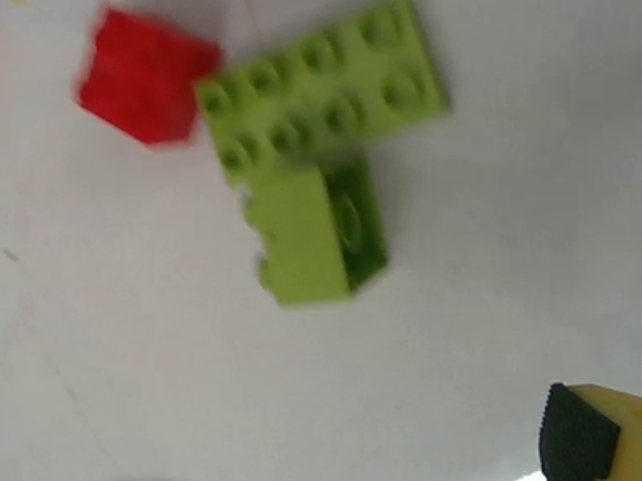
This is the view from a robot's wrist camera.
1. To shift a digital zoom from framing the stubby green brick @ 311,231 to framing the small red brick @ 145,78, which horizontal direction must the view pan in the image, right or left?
left
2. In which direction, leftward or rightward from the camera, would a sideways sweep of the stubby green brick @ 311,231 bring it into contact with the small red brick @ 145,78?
leftward
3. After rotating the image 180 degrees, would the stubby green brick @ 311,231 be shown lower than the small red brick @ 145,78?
no
